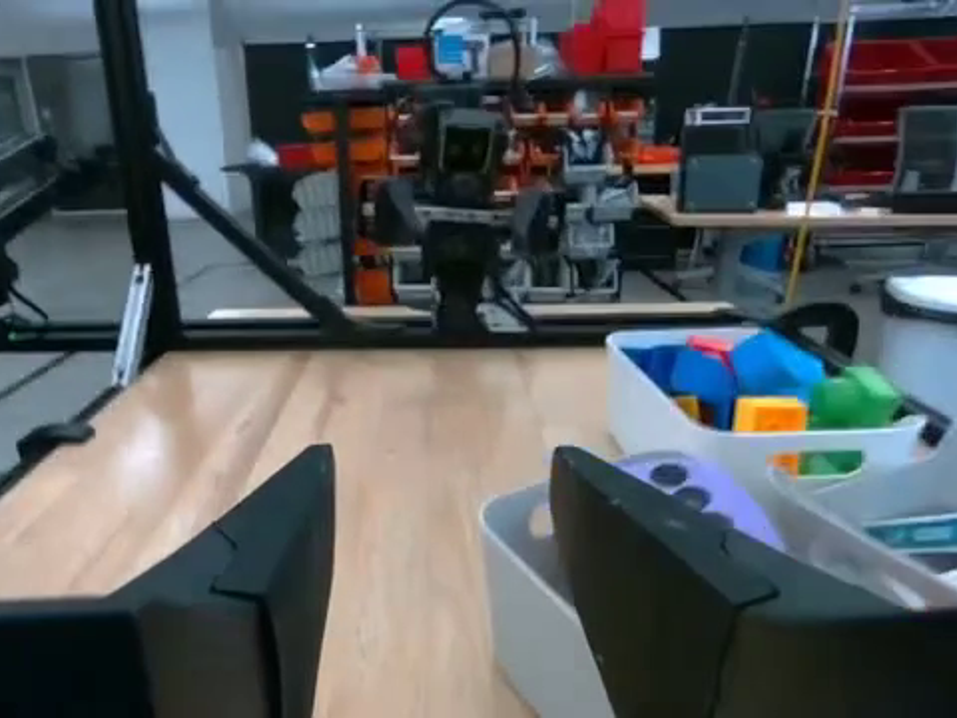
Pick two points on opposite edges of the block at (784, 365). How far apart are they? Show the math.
Actual size: about 6.3 cm
Opposite edges: (729, 361), (823, 368)
Size in pixels = sqrt((823 - 729)^2 + (368 - 361)^2) = 94 px
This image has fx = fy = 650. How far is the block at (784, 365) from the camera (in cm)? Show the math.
Distance = focal length * actual size / size in pixels = 650 * 6.3 / 94 = 43.6 cm
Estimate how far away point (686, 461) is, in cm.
30.4
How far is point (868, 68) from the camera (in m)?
4.036
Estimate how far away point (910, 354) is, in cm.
179.3
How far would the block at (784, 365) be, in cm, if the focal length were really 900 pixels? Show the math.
Distance = focal length * actual size / size in pixels = 900 * 6.3 / 94 = 60.3 cm
